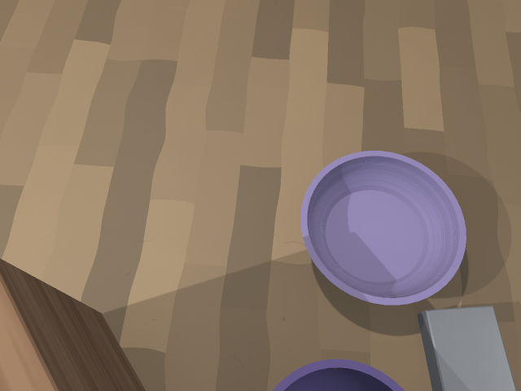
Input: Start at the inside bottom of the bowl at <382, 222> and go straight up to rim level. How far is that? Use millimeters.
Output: 21 mm
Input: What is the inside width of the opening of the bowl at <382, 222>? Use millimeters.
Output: 88 mm
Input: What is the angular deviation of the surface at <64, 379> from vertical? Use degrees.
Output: 0 degrees
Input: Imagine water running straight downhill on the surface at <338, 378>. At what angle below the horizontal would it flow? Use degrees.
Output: 62 degrees
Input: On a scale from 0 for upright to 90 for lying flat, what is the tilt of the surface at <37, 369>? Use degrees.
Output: 90 degrees
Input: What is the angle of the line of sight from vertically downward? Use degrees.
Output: 24 degrees
